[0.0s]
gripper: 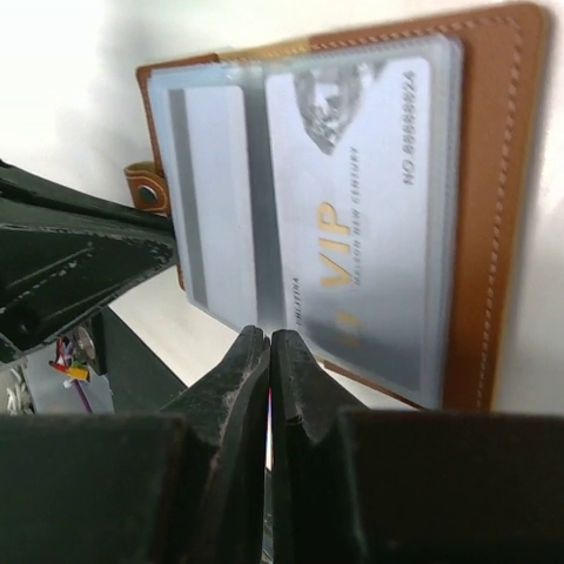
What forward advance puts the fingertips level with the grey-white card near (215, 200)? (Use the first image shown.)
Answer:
In the gripper's forward direction, the gap from the tips to the grey-white card near (215, 200) measures 5.0 cm.
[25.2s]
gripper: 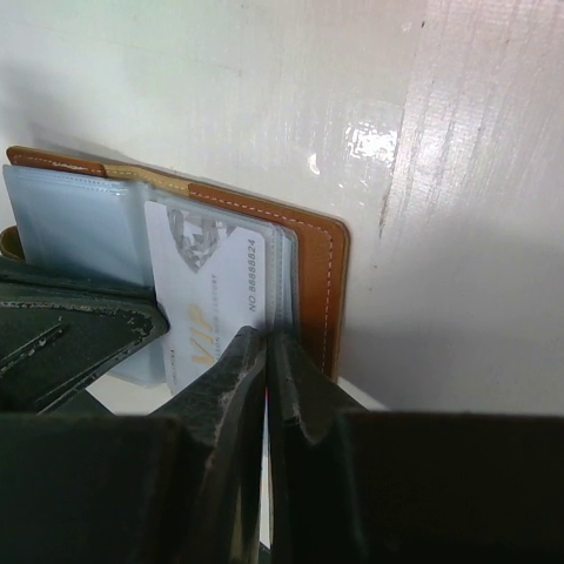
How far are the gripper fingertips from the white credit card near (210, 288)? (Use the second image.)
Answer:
The white credit card near (210, 288) is located 2.6 cm from the end effector's fingertips.
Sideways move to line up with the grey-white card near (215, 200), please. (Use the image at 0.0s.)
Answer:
The sideways correction needed to align the end effector with the grey-white card near (215, 200) is 2.0 cm left.
